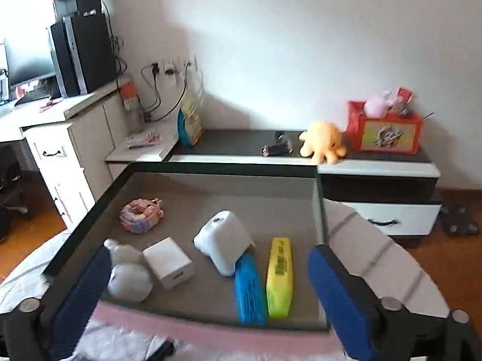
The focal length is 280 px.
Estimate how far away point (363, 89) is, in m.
1.147
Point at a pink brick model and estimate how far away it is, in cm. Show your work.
Location: (142, 216)
Edges: (121, 221), (163, 210)
Apparent span = sqrt((163 - 121)**2 + (221 - 210)**2) = 43 px
True span ~ 6.0 cm
Depth = focal length * true span / apparent span = 280 * 6.0 / 43 = 39.1 cm
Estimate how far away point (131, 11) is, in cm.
121.6
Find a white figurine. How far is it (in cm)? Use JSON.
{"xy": [126, 271], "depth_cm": 26.0}
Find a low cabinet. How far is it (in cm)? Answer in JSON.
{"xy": [376, 175], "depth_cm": 96.6}
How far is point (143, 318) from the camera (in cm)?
22.0
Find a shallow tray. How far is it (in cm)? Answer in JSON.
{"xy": [320, 207], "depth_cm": 30.7}
